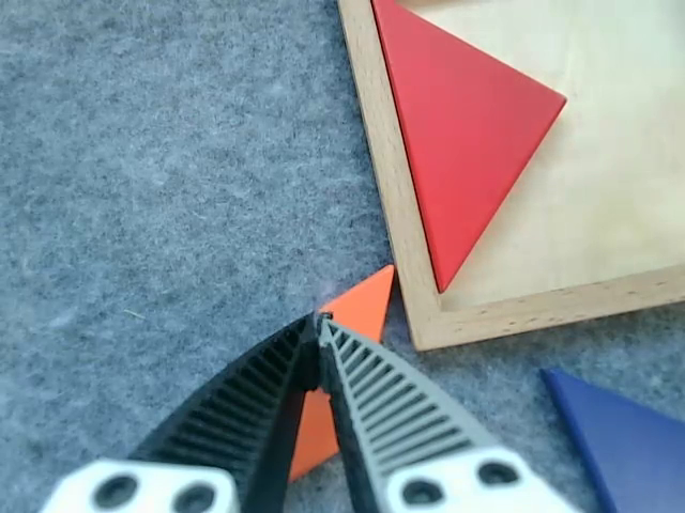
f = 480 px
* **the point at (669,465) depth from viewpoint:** 12.3 cm.
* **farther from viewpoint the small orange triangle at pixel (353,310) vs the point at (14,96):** The point at (14,96).
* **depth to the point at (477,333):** 13.2 cm.
